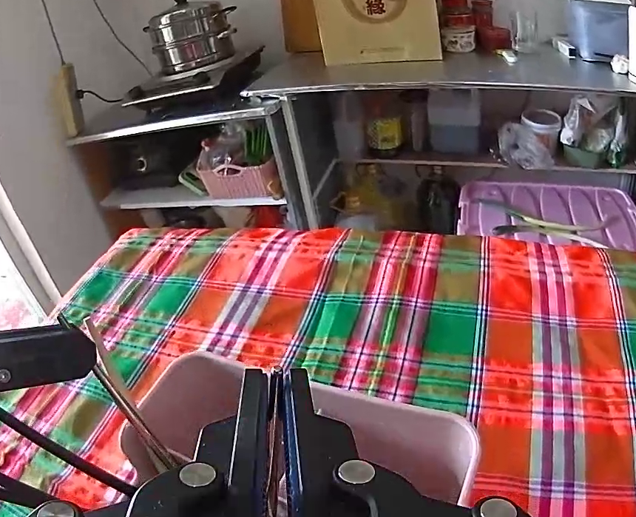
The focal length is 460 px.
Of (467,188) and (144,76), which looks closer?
(467,188)

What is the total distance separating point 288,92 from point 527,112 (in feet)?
2.479

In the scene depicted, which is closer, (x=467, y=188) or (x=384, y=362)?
(x=384, y=362)

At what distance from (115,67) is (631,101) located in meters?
1.687

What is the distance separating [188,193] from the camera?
1.315 meters

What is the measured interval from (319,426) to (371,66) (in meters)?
1.125

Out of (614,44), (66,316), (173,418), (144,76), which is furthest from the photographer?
(144,76)

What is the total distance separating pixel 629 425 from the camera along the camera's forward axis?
10.52 inches

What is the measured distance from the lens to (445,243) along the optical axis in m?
0.481

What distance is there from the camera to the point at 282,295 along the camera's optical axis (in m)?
0.454

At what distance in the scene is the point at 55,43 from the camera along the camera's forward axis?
3.719ft

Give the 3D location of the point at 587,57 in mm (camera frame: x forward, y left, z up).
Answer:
(969, -729, 529)

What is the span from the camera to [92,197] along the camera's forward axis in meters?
1.384

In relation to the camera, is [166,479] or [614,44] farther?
[614,44]

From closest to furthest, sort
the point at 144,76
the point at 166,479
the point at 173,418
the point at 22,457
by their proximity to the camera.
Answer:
the point at 166,479
the point at 173,418
the point at 22,457
the point at 144,76

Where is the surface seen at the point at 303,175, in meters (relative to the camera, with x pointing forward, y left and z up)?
(1.187, 0.036, 0.218)

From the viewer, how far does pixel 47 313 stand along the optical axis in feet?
4.411

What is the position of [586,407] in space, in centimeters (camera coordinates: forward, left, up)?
(29.2, -20.8, -11.0)

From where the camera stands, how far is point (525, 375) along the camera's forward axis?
0.329 m

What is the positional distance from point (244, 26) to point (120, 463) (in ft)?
4.697

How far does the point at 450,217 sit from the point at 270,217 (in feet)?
1.925

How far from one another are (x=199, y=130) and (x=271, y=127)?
1.140 feet

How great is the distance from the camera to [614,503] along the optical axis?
224 mm
